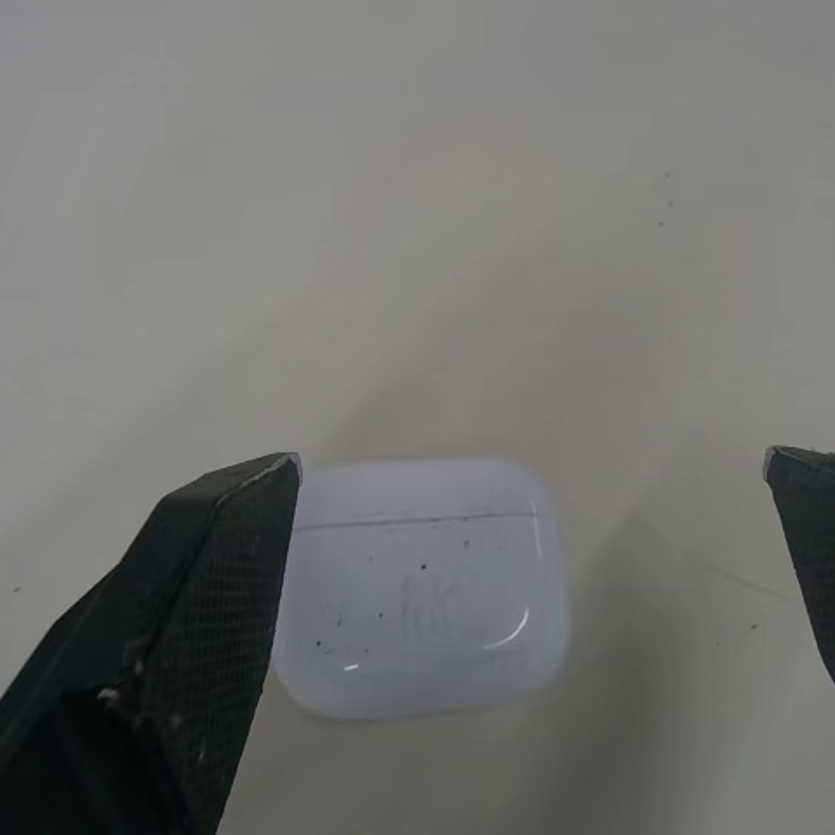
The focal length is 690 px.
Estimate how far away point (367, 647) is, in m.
0.113
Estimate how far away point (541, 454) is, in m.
0.143
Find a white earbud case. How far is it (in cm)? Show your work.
Position in the image: (423, 583)
Opposite edges: (409, 464), (426, 714)
Size in pixels = √((426 − 409)² + (714 − 464)²) = 251 px
Physical size ≈ 4.6 cm
Distance = focal length × physical size / size in pixels = 690 × 4.6 / 251 = 12.6 cm
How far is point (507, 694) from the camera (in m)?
0.116
